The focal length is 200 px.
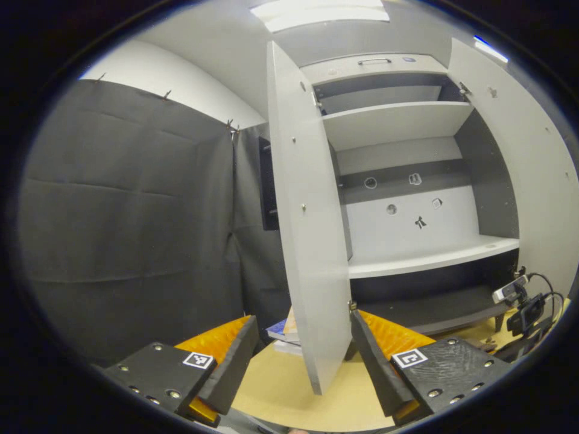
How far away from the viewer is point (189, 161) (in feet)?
3.276

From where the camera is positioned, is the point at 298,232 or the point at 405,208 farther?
the point at 405,208

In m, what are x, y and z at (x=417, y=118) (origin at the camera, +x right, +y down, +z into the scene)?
(0.391, -0.352, 0.425)

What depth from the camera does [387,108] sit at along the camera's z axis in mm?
403

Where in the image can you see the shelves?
[425,256]

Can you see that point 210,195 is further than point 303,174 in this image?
Yes

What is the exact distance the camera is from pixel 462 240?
0.490 meters

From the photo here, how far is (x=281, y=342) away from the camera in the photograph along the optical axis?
1.547ft

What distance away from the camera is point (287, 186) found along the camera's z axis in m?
0.190

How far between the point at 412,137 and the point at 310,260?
0.694 metres

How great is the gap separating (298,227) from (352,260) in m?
0.437

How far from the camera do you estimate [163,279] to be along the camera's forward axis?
72.3 cm

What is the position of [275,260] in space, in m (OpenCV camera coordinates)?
(-0.079, 0.279, 1.072)

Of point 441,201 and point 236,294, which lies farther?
point 236,294

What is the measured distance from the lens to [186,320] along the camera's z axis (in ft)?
2.402

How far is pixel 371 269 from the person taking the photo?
1.290 ft

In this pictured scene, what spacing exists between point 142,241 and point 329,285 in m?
0.847

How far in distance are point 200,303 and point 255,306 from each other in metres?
0.395
